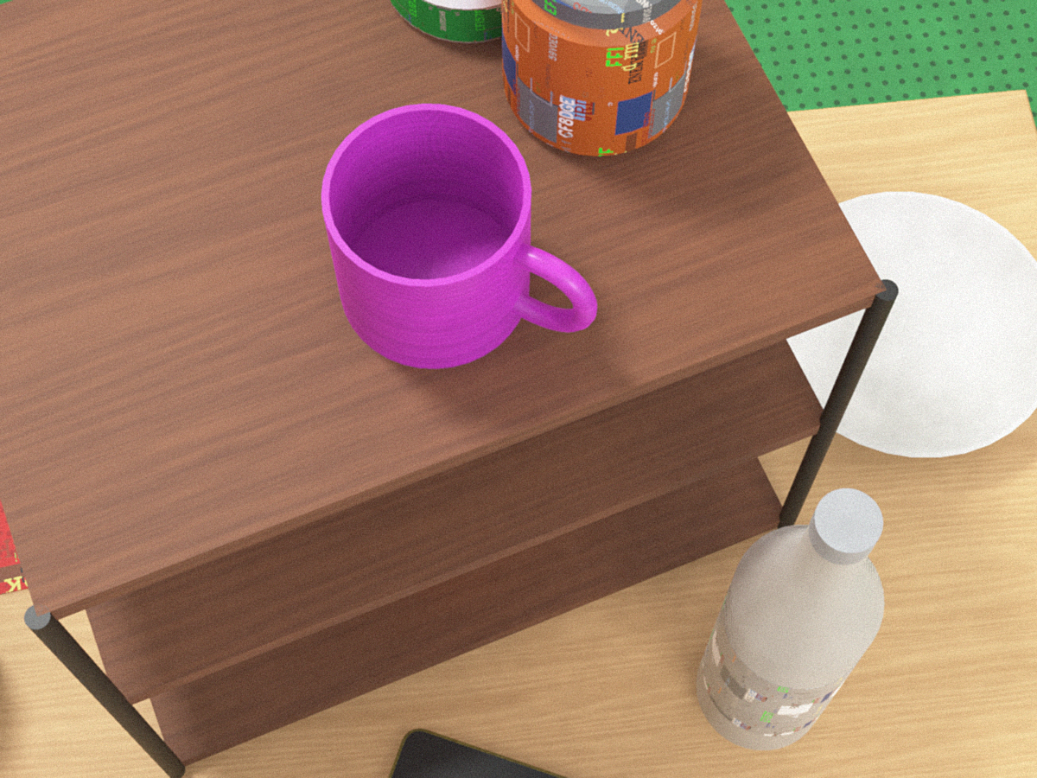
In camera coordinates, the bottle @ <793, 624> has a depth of 82.7 cm.
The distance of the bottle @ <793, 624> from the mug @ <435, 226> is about 25.6 cm.
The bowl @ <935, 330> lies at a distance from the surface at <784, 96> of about 111.6 cm.
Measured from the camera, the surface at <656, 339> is 76.8 cm away.
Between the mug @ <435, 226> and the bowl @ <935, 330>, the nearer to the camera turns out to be the mug.
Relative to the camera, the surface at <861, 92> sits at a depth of 218.7 cm.
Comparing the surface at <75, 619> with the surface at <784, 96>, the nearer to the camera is the surface at <75, 619>.
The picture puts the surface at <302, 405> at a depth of 75.5 cm.
